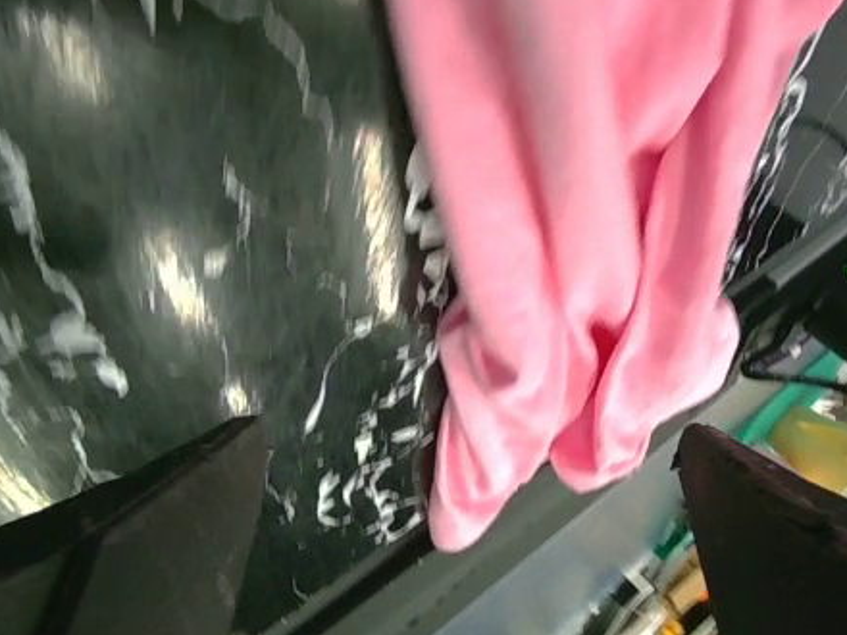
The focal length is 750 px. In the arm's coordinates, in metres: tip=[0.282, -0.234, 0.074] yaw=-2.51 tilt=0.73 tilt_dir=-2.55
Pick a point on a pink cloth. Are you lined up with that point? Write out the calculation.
Pink cloth: pixel (561, 137)
Spot straight below the gripper: (305, 265)
Gap right in the image ≈ 0.057 m
Gap up in the image ≈ 0.024 m
Image right, in the arm's axes = (cos(yaw), sin(yaw)) = (cos(-2.51), sin(-2.51)) = (-0.807, -0.590)
Image up, in the arm's axes = (-sin(yaw), cos(yaw)) = (0.590, -0.807)
Move = gap right * image right + gap up * image up = 0.057 * (-0.807, -0.590) + 0.024 * (0.590, -0.807) = (-0.032, -0.053) m
New position = tip + move = (0.282, -0.234) + (-0.032, -0.053) = (0.250, -0.287) m
Length of the move = sqrt((-0.032)^2 + (-0.053)^2) = 0.062 m
Lined up (within 0.02 m)? 0.062 >= 0.02, so no
